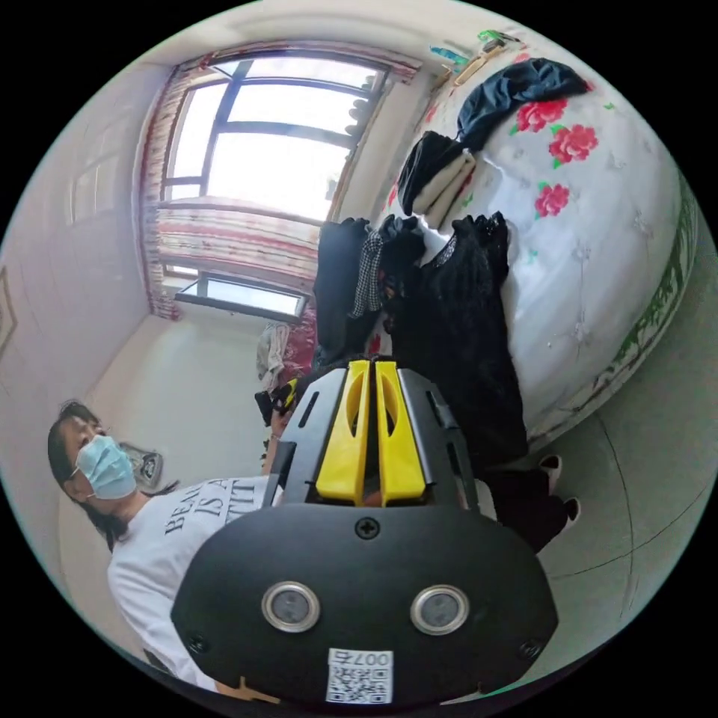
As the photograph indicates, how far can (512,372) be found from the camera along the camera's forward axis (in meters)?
0.328

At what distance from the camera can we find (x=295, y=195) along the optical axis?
1.724 meters

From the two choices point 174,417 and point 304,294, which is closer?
point 174,417

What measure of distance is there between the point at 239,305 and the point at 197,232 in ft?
3.477

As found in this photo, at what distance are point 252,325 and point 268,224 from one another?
1368 mm

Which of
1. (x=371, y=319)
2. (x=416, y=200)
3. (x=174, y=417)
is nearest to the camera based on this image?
(x=416, y=200)

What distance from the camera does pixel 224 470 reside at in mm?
1563

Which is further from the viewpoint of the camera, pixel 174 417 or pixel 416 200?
pixel 174 417

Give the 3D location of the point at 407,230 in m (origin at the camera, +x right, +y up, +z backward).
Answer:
(0.184, 0.540, -0.719)

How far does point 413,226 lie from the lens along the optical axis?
789mm

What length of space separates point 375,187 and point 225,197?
1611mm

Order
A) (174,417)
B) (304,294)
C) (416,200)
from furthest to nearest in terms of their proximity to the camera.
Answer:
(304,294), (174,417), (416,200)

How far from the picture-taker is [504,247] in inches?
14.30

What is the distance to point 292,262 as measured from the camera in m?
2.084

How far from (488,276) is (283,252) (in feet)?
7.256

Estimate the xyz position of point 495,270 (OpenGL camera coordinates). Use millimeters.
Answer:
(292, 211, -373)

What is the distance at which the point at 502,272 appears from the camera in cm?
37.0

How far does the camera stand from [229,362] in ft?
7.422

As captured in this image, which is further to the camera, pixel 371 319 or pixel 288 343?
pixel 288 343

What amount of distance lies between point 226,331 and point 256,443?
1.592m

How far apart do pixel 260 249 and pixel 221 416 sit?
1816 mm

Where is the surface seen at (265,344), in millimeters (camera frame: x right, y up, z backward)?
(-1061, 262, -2203)

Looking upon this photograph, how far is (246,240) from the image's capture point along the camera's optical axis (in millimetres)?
1836
